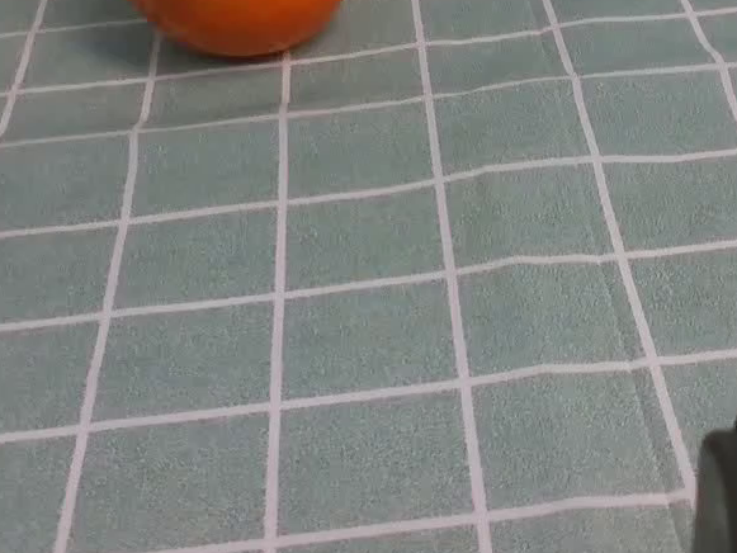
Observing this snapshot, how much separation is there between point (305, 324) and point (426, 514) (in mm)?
69

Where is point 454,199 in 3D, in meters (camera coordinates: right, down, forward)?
(0.025, -0.023, 0.335)

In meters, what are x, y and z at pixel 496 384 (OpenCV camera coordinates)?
(0.032, 0.027, 0.283)

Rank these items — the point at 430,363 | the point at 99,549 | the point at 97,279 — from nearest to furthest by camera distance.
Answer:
the point at 99,549 → the point at 430,363 → the point at 97,279

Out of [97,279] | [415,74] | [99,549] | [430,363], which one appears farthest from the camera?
[415,74]

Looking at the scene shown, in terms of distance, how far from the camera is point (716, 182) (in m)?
0.326

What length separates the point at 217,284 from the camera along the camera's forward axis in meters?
0.321

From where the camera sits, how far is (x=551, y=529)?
0.252 metres

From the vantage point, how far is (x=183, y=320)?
1.027ft

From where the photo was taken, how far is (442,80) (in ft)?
1.244

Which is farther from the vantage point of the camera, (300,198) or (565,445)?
(300,198)

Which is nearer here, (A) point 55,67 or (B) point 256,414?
(B) point 256,414

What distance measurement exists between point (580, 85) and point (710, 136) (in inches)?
1.88

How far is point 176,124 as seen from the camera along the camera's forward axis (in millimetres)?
378

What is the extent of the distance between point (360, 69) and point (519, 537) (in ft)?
0.625

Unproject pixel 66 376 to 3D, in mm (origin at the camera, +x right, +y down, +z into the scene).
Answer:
(-78, 26, 304)

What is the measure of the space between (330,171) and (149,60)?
0.097 meters

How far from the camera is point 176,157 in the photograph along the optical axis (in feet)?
1.199

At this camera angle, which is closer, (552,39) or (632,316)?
(632,316)

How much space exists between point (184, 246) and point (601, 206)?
4.74 inches

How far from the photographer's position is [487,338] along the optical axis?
29.4 centimetres

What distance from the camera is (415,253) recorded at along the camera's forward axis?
321mm

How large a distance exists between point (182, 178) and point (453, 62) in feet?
0.329
